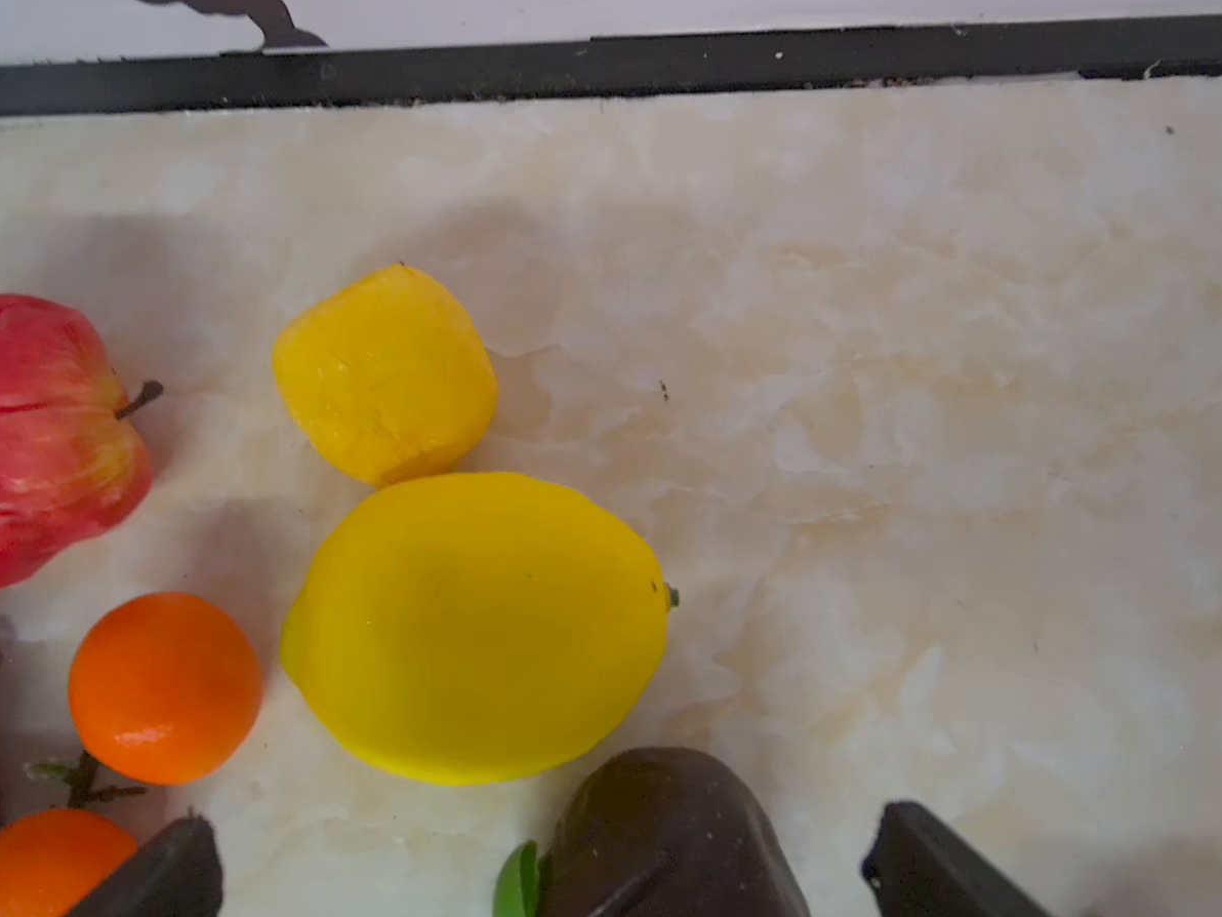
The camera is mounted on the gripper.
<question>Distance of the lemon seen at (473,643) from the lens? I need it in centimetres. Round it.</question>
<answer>14</answer>
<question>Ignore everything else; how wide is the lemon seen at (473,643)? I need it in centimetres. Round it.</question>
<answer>8</answer>
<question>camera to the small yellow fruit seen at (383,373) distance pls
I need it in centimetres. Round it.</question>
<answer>16</answer>
